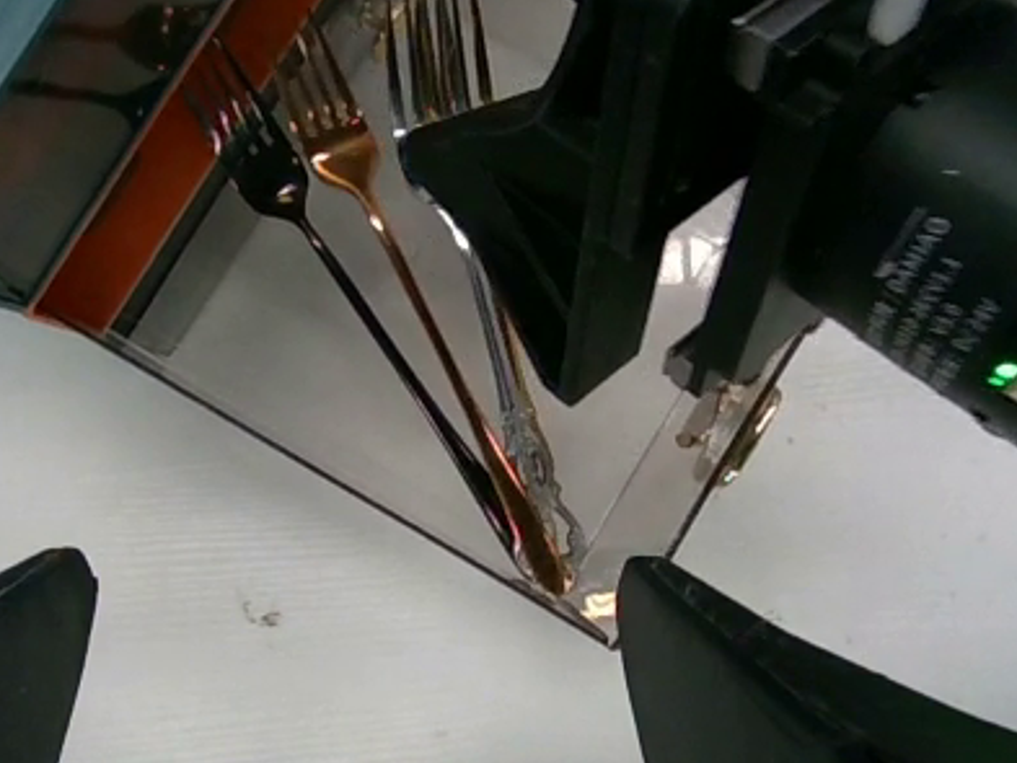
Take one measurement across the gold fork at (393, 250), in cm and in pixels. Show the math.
Real size ≈ 20.9 cm
Opposite edges: (295, 55), (564, 592)
Size in pixels = √((564 - 295)² + (592 - 55)²) = 601 px
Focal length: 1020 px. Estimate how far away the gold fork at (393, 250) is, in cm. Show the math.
Distance = focal length × real size / size in pixels = 1020 × 20.9 / 601 = 35.5 cm
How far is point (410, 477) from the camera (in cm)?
42.9
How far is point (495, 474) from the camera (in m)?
0.355
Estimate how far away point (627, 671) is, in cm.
14.6
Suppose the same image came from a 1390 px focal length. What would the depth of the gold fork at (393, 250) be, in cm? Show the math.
Distance = focal length × real size / size in pixels = 1390 × 20.9 / 601 = 48.3 cm
